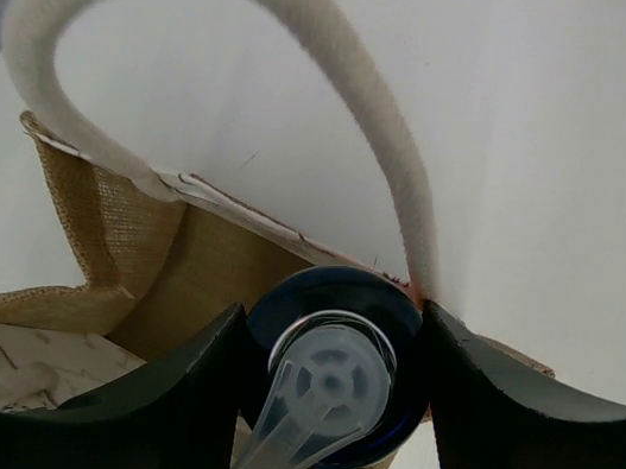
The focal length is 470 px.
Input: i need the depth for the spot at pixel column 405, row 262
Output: about 0.318 m
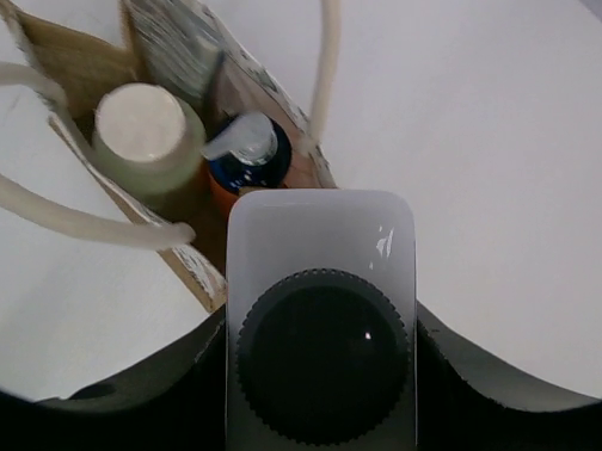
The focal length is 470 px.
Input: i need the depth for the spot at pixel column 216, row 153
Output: about 0.287 m
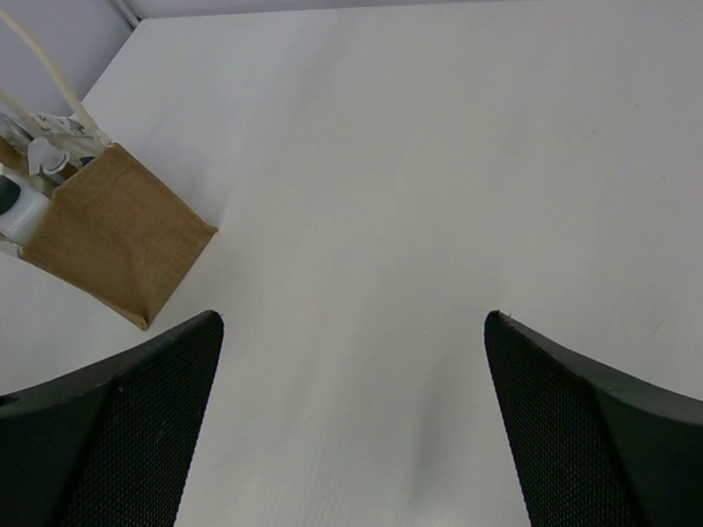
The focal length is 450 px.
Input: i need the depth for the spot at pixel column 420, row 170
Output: about 0.486 m
